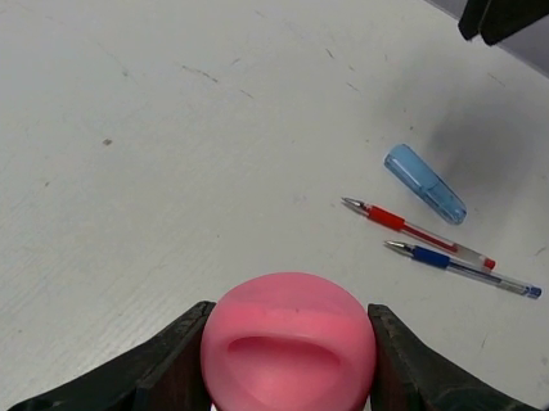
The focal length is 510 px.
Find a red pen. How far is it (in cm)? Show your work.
Location: (373, 212)
Edges: (342, 199), (493, 266)
Size in pixels = sqrt((493 - 342)^2 + (266 - 199)^2) = 165 px
True size ≈ 13.7 cm
Distance from the camera = focal length * true size / size in pixels = 510 * 13.7 / 165 = 42.3 cm
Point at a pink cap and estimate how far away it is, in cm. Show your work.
Location: (287, 349)
Edges: (202, 368), (373, 368)
Size in pixels = 373 - 202 = 171 px
True size ≈ 4.2 cm
Distance from the camera = focal length * true size / size in pixels = 510 * 4.2 / 171 = 12.5 cm
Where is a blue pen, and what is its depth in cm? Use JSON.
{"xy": [418, 253], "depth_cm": 40.2}
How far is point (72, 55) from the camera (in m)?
0.416
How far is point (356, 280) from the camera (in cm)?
38.4
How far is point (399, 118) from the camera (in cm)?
47.7
